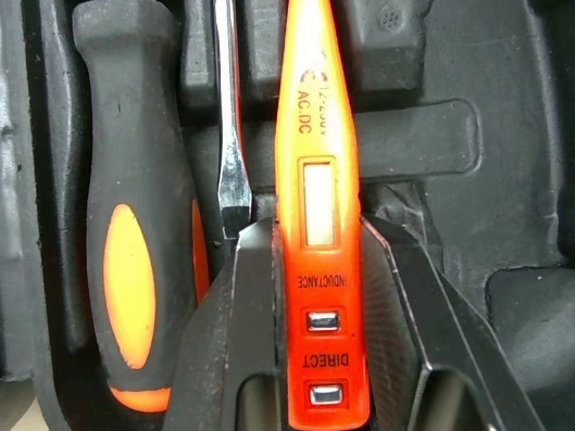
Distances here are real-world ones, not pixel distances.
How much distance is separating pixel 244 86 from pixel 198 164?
0.079 feet

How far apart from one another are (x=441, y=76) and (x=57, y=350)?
4.44 inches

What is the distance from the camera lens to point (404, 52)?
0.093 m

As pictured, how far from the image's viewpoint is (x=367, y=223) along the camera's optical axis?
0.090 m

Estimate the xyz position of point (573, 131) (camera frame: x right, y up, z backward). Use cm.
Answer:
(7.0, 2.1, -10.3)

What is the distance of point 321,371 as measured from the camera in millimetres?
90

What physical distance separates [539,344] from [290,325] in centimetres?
7.1

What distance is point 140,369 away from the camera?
0.093 meters

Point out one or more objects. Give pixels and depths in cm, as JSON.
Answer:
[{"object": "screwdriver", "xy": [132, 263], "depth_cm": 9.2}]

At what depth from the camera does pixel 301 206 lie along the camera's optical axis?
0.092m

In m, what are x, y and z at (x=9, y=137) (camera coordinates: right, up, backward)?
(-0.060, 0.017, -0.092)

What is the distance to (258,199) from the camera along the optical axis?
0.106 metres

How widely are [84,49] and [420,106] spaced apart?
82mm

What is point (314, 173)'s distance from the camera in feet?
0.304

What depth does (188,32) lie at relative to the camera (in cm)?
9.9
